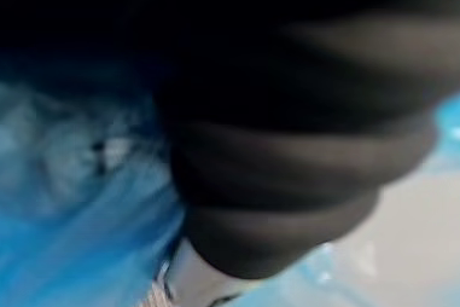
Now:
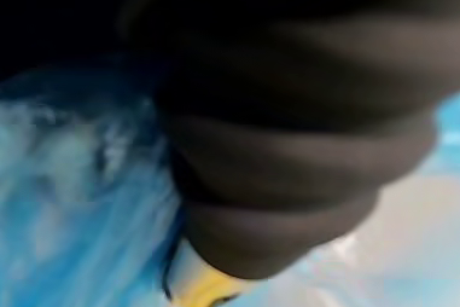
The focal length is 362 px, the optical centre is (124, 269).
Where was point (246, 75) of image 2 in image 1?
on the gripper
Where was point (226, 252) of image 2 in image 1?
on the gripper
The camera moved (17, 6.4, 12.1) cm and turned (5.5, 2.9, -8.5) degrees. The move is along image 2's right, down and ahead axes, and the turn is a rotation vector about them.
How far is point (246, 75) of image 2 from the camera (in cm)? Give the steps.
Same point in image 1: it moves with the camera, so can't triangulate
Depth by eye ≈ 5.2 cm
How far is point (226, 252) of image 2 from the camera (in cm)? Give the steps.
Same point in image 1: it moves with the camera, so can't triangulate
Depth by eye ≈ 7.7 cm
